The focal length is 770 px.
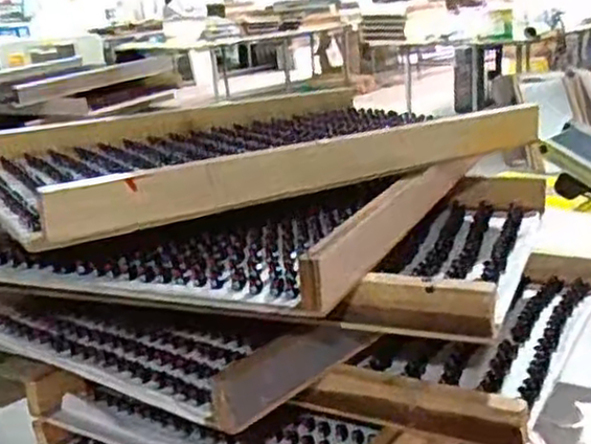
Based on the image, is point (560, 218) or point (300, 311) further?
point (560, 218)

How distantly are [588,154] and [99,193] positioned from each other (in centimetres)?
214.8

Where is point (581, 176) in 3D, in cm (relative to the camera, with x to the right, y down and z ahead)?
(88.5, -14.1, 237.1)

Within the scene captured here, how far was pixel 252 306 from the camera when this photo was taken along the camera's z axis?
59.8 centimetres

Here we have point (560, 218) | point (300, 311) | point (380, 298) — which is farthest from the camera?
point (560, 218)

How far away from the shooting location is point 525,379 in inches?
27.40

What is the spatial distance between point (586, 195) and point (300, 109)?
1.584 metres

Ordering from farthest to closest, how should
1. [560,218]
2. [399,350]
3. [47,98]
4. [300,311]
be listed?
[47,98], [560,218], [399,350], [300,311]

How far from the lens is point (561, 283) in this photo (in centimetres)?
91.6

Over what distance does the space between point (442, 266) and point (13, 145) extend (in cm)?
59.8

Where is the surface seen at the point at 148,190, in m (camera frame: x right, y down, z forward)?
(-0.128, -0.028, 0.669)

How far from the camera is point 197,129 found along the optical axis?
40.92 inches

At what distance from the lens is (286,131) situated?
3.487ft

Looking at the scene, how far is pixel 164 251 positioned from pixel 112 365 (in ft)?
0.367

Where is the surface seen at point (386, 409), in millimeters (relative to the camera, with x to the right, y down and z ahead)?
(79, 162, 664)

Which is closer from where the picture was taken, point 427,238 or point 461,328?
point 461,328

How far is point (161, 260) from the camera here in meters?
0.682

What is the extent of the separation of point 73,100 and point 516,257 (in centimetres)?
142.0

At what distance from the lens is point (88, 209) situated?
2.130 ft

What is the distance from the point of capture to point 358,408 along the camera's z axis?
0.683m

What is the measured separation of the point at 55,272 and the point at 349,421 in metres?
0.305

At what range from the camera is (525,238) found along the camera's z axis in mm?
829

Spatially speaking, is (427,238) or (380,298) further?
(427,238)
